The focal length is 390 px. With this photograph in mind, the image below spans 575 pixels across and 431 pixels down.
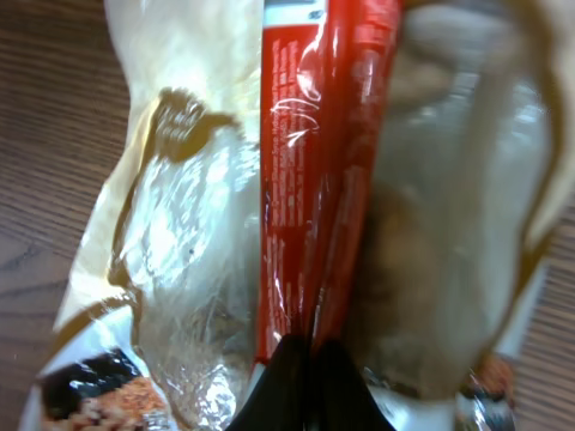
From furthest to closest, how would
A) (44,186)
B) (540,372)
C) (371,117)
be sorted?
(44,186)
(540,372)
(371,117)

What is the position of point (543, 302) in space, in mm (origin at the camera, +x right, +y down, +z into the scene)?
(71, 24, 103)

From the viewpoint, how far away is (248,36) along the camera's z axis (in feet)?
0.331

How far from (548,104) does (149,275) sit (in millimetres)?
118

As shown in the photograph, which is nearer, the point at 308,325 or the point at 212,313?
the point at 308,325

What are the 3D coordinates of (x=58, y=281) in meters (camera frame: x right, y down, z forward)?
(-0.092, 0.027, 0.164)

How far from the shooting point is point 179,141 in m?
0.117

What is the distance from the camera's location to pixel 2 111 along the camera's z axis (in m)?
0.160

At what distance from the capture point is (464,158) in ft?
0.299

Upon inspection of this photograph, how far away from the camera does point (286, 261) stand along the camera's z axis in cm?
8.5

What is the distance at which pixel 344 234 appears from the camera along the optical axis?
0.085 metres

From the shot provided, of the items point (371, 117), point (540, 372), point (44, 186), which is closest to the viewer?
point (371, 117)

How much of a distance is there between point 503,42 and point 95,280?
131mm

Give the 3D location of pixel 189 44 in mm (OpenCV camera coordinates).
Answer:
(-27, -48, 111)

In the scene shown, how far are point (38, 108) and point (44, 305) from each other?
0.262ft

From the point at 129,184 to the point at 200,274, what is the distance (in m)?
0.035

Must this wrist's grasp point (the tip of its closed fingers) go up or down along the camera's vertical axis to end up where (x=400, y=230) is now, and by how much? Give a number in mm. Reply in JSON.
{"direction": "up", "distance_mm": 31}

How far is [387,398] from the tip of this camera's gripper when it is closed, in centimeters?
2.1

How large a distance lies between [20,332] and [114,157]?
93mm

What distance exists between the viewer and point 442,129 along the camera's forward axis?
0.300 ft

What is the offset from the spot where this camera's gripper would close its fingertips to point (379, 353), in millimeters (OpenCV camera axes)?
(16, 0, 1)

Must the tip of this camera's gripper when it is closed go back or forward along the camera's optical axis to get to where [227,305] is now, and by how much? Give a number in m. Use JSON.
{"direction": "forward", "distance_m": 0.019}

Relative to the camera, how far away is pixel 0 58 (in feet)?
0.512

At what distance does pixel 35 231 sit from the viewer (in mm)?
164

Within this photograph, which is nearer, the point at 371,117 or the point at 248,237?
the point at 371,117

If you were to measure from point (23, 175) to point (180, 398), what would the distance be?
110mm

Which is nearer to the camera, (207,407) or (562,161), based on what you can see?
(562,161)
